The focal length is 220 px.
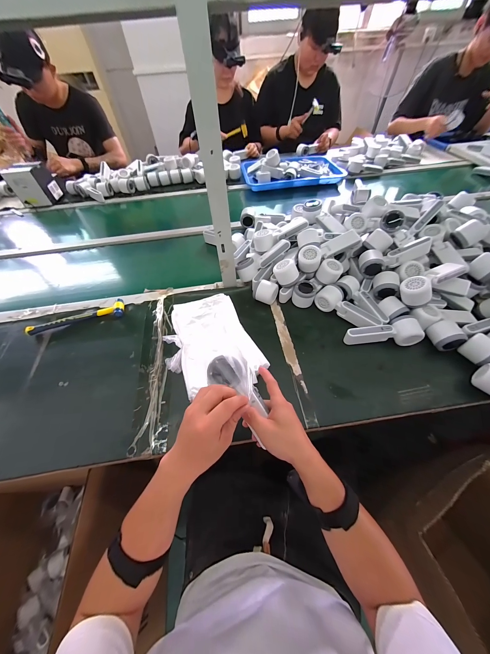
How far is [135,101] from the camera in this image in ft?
6.258

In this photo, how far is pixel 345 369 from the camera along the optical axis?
0.507m

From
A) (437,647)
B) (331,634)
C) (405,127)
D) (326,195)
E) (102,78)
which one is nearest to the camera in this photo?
(437,647)

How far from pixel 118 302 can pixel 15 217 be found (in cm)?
93.4

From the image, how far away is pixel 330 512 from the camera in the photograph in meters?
0.306

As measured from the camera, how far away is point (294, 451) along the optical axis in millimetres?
314

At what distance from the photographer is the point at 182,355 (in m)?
0.486

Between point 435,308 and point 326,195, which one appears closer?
point 435,308

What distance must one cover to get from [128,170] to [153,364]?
1.106m

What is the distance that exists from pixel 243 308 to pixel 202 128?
0.375 meters

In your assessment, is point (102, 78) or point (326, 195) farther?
point (102, 78)

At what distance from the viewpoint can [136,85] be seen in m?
1.822

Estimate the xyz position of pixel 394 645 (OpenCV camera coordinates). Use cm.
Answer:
(15.7, 33.4, 23.3)

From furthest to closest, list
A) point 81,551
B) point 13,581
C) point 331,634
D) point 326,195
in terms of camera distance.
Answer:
point 326,195, point 13,581, point 81,551, point 331,634

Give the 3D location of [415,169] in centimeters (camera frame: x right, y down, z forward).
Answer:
(84.7, -78.3, 110.3)

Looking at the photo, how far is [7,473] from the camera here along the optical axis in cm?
44.3

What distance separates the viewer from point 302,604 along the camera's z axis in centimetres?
32.5

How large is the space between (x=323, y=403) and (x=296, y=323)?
8.18 inches

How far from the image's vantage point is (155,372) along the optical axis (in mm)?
515

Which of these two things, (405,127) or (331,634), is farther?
(405,127)

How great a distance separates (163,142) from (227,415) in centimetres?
259.5

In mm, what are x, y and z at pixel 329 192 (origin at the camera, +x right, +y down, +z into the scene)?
(410, -655, 1084)

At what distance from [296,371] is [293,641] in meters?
0.366
